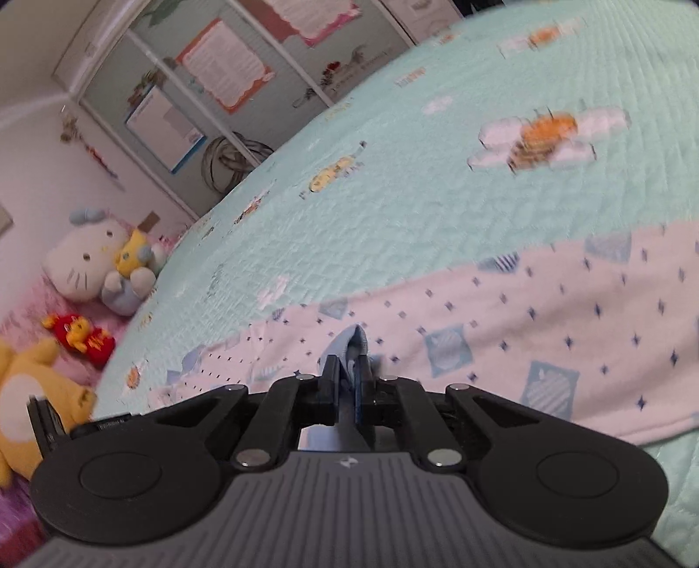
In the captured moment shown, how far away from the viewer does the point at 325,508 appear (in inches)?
1.81

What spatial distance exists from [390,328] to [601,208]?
0.147 metres

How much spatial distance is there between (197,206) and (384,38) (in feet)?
6.085

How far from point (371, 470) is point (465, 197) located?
22.1cm

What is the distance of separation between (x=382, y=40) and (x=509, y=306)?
217.6 cm

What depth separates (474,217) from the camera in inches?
8.28

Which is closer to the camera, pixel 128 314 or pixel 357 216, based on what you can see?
pixel 357 216

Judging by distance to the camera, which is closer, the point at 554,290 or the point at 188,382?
the point at 554,290

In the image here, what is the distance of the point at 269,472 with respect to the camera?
0.054 metres

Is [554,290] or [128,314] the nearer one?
[554,290]

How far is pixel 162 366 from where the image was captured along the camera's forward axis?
1.539 feet

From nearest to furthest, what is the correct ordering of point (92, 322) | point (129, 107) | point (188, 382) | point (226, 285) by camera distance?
point (188, 382), point (226, 285), point (92, 322), point (129, 107)

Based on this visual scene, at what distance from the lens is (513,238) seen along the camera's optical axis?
17.5 cm

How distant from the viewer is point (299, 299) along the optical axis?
0.296 meters

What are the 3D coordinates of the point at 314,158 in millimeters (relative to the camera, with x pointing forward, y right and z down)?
(656, -77, -269)

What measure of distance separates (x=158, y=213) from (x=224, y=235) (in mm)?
1783

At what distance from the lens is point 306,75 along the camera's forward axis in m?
1.796

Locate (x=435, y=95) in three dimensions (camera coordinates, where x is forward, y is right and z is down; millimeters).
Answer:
(452, 137, -308)

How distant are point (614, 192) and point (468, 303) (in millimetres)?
113

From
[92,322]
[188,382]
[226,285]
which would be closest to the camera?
[188,382]

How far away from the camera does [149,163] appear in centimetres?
207.1

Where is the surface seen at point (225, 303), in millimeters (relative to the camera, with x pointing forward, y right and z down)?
(438, -178, 25)

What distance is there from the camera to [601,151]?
0.525 ft
